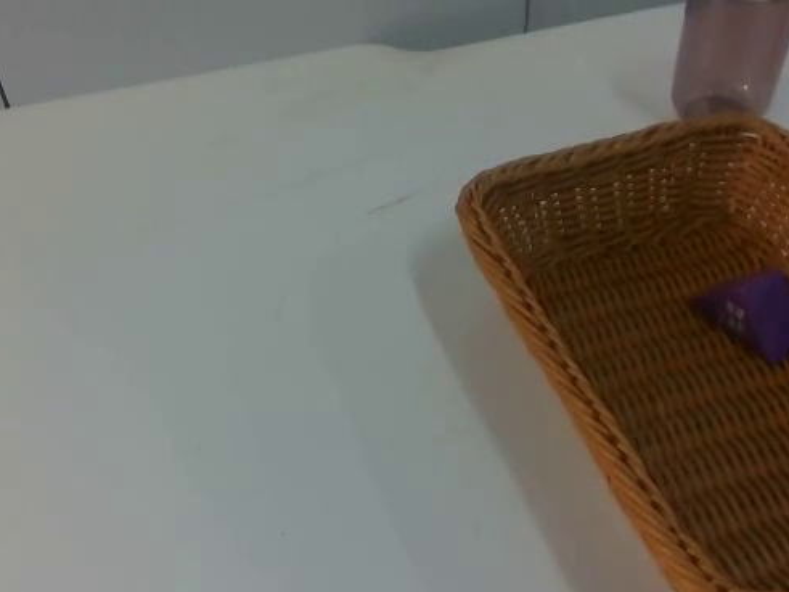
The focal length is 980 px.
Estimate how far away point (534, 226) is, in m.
0.57
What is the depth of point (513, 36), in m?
0.77
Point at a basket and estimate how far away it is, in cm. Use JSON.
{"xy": [550, 362], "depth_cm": 46.4}
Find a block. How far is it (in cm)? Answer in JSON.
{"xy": [754, 311], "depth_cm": 51.1}
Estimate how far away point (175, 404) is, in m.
0.53
